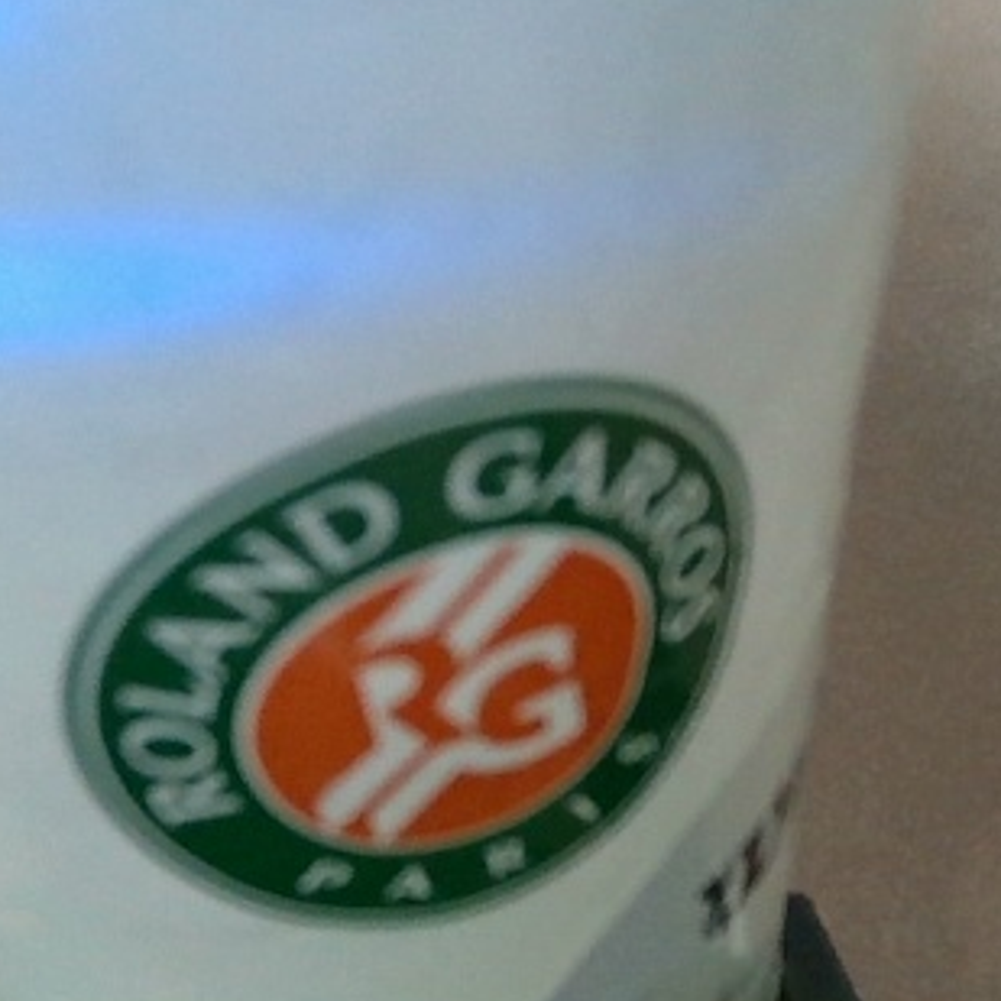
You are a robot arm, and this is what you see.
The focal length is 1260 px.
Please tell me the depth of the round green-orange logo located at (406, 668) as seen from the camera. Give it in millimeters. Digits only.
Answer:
75
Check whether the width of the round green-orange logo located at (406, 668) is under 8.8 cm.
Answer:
yes
